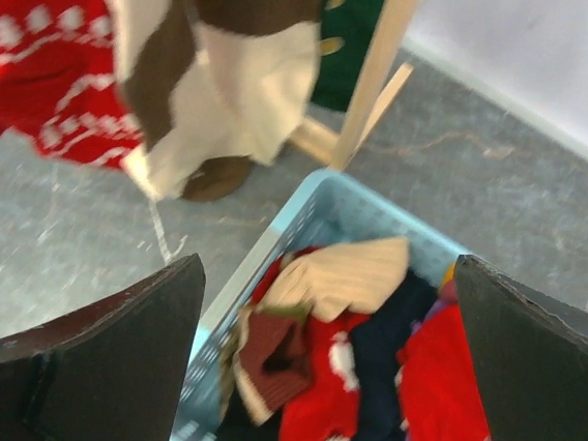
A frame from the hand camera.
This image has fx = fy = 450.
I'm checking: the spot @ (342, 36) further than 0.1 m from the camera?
yes
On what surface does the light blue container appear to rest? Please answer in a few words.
A grey floor
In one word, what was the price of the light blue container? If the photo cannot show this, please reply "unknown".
Unknown
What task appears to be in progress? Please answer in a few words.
Handling fabric items, possibly hanging laundry
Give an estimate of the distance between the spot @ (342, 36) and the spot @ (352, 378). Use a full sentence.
The estimated distance from the spot @ (352, 378) to the spot @ (342, 36) is 0.206 m.
